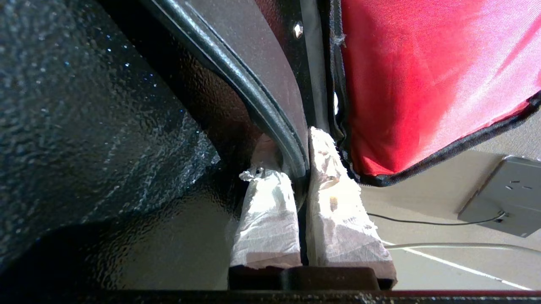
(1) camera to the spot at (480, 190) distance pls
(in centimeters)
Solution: 36.6 centimetres
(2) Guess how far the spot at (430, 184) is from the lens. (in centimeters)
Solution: 39.7 centimetres
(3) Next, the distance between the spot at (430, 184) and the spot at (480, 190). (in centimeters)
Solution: 5.9 centimetres
